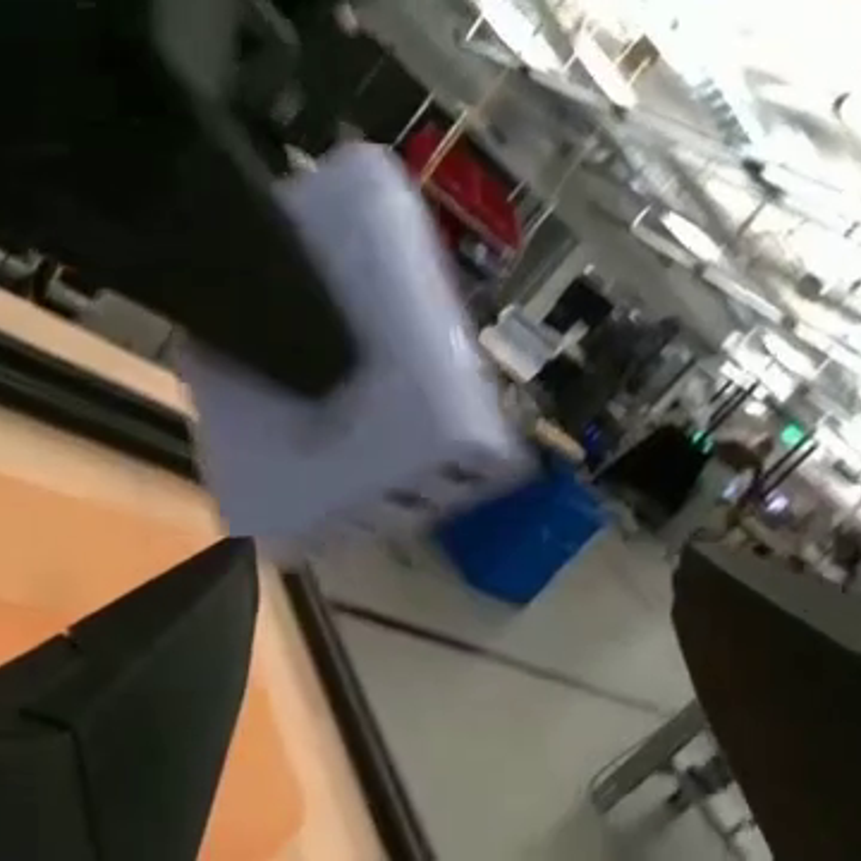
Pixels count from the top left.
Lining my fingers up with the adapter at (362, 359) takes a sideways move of 1.4 centimeters to the left.
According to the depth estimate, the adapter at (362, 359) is 12.3 centimeters from the camera.
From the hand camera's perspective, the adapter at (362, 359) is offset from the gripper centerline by 2.4 centimeters up.
